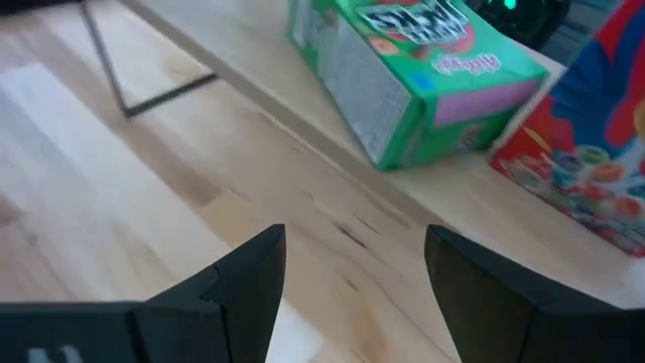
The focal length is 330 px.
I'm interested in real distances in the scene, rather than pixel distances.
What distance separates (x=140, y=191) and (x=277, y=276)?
24.4 centimetres

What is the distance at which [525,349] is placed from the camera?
0.196 ft

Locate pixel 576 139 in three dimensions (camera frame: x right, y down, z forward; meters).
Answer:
(0.101, -0.018, 0.129)

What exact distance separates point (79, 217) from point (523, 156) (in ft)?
1.028

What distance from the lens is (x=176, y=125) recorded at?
340 millimetres

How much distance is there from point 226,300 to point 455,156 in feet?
0.438

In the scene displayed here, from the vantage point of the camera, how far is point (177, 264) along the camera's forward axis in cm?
25.1

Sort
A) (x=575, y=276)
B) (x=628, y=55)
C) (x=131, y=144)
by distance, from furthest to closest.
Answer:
1. (x=131, y=144)
2. (x=575, y=276)
3. (x=628, y=55)

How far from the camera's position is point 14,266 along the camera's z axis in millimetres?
229

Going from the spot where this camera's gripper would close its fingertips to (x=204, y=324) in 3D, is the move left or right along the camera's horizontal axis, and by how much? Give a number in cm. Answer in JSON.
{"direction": "left", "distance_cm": 2.9}

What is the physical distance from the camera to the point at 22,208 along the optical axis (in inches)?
10.08

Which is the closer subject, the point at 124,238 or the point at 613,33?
the point at 613,33

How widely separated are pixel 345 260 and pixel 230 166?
5.65 inches

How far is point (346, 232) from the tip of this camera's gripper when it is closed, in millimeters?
189

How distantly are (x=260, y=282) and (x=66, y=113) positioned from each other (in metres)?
0.360

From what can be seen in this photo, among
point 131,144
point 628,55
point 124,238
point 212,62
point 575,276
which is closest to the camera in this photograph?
point 628,55

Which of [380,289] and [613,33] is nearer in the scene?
[613,33]

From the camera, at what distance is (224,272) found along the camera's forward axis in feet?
0.228

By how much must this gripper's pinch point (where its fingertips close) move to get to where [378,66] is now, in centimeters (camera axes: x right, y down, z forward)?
(1.0, -6.4, 1.7)

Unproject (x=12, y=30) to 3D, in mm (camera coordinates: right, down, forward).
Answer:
(-372, -181, 384)

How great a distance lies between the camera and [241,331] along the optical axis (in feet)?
0.217

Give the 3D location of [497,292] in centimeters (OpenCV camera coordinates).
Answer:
(3.6, 2.3, 6.8)

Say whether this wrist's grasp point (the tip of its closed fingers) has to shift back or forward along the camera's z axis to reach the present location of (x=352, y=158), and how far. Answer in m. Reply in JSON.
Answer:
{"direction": "forward", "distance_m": 0.041}

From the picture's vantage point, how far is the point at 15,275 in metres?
0.226

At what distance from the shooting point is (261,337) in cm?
7.9

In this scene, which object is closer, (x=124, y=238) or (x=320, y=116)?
(x=320, y=116)

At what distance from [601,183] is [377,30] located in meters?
0.110
